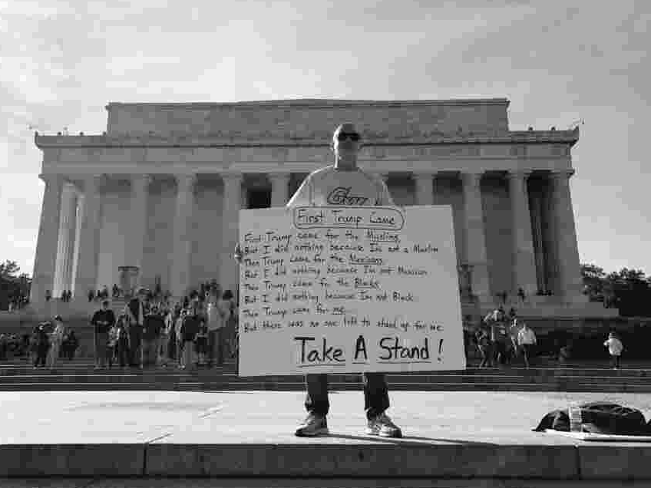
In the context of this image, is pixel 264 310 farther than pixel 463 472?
Yes

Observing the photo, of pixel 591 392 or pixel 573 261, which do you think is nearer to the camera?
pixel 591 392

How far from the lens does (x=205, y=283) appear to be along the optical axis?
138 ft

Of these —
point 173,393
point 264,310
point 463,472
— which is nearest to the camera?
point 463,472

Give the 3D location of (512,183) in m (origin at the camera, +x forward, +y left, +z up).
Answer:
(43.73, -15.41, 5.03)

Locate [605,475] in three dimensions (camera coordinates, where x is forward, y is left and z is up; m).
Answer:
(3.66, -1.94, -1.60)

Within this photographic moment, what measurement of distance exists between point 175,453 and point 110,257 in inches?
1724

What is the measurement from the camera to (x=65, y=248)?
152ft

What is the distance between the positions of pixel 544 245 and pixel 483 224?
5.90 m

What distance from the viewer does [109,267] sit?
43.7m

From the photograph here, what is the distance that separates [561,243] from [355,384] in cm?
3399

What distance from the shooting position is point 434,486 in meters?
3.50

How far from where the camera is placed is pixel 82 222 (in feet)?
141

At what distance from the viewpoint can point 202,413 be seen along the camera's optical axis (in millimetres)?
6806

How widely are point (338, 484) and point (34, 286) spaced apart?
43.2m

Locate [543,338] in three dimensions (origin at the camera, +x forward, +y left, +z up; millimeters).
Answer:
(27252, -11250, -4884)

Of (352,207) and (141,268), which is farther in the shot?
(141,268)

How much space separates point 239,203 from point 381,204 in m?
39.8

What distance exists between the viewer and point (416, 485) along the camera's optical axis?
3514 millimetres

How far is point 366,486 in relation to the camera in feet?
11.5

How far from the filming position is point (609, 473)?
365 centimetres

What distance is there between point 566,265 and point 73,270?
41172 mm

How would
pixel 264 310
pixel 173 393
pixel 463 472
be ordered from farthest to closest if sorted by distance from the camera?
pixel 173 393 → pixel 264 310 → pixel 463 472
